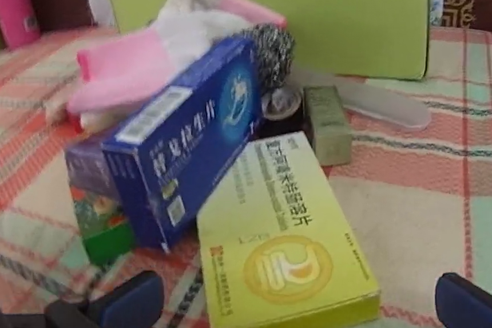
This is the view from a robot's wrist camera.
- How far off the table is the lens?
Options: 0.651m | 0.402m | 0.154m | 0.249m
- 0.154m
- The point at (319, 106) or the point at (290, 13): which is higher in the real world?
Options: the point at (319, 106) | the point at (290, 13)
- the point at (290, 13)
